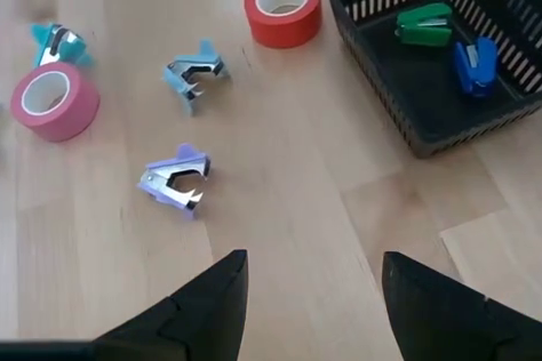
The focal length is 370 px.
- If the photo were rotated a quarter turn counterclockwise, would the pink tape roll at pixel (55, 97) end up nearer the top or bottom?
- bottom
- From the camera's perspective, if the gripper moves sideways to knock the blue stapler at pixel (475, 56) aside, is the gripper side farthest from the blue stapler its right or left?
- left
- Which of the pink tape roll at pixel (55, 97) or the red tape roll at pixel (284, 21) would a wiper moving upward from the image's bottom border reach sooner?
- the pink tape roll
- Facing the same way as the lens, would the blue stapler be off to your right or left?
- right
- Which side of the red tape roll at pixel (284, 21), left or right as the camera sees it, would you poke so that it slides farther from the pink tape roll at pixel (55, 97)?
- left
